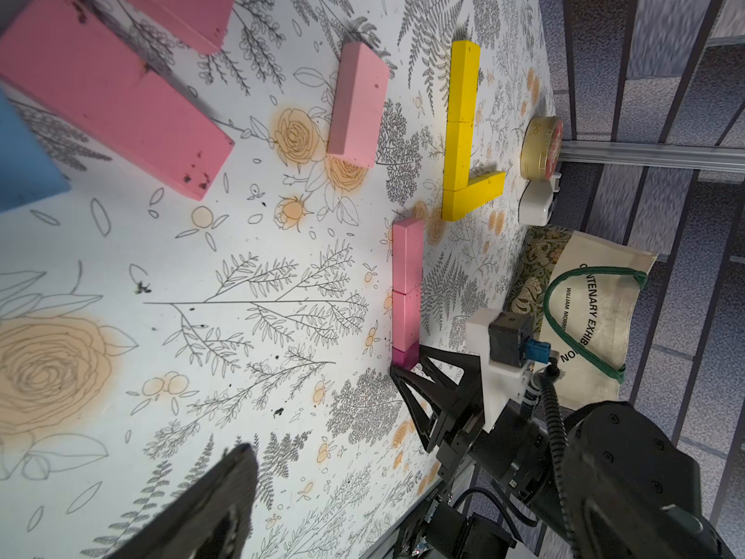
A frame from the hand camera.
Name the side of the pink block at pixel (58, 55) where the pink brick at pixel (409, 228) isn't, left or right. Left
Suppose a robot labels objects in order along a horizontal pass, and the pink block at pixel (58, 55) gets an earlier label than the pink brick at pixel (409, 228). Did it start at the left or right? Left
